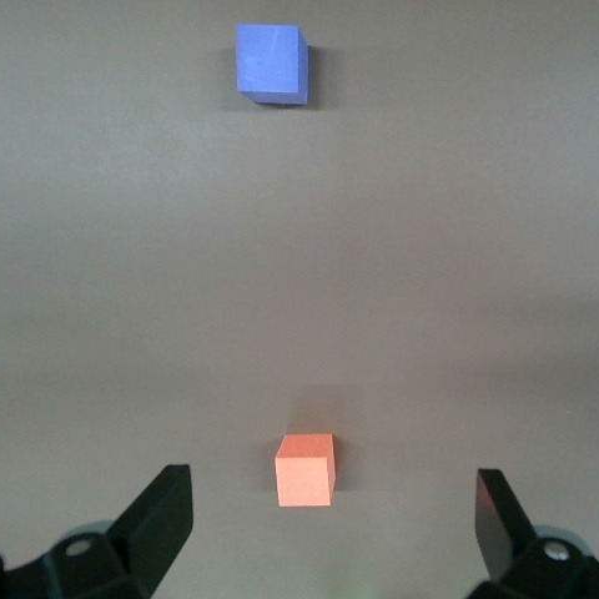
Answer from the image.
<question>How far is the blue block at (271, 50) from the end of the gripper fingers? Roughly is fine.</question>
<answer>42 centimeters</answer>
<question>Do you know how far the fingertips are from the orange block at (305, 458)? Roughly is fine.</question>
<answer>41 centimeters</answer>
